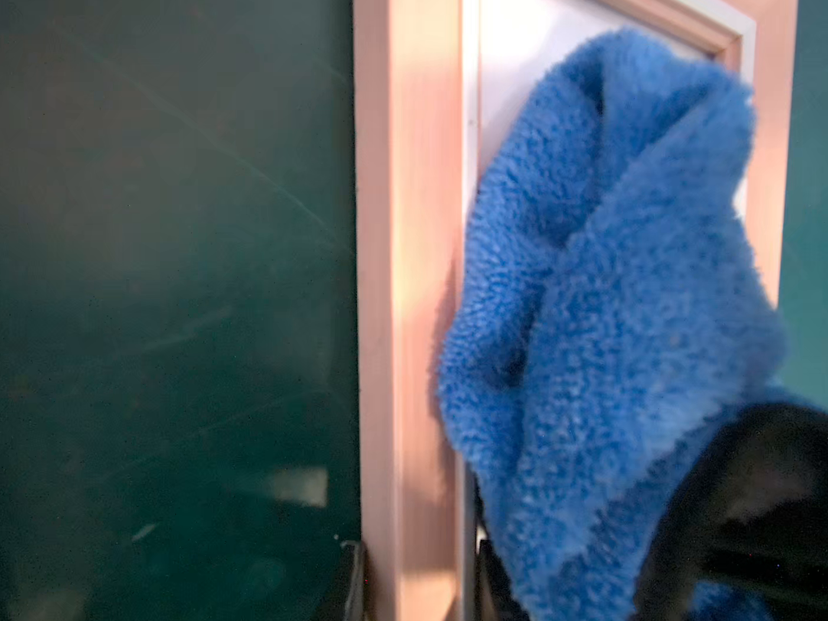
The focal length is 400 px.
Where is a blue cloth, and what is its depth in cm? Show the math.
Position in the image: (592, 423)
Edges: (487, 525), (743, 85)
Span in the image = √((743 - 487)² + (525 - 85)²) = 509 px
Real span ≈ 8.6 cm
Distance from the camera = focal length × real span / span in the image = 400 × 8.6 / 509 = 6.8 cm
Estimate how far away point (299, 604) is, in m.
0.092
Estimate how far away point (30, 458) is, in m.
0.071
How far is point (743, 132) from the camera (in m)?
0.067
